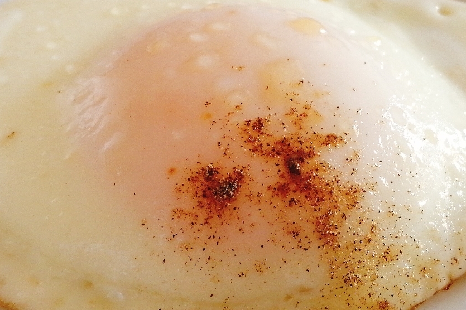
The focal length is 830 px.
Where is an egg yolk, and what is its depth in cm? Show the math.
Location: (238, 137)
Edges: (72, 99), (369, 168)
Size in pixels = √((369 - 72)² + (168 - 99)²) = 305 px
True size ≈ 4.7 cm
Distance = focal length × true size / size in pixels = 830 × 4.7 / 305 = 12.8 cm
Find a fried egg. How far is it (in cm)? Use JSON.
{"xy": [259, 150], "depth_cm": 12.6}
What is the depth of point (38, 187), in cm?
13.1
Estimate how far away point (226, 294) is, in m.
0.126
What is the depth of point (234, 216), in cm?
12.5
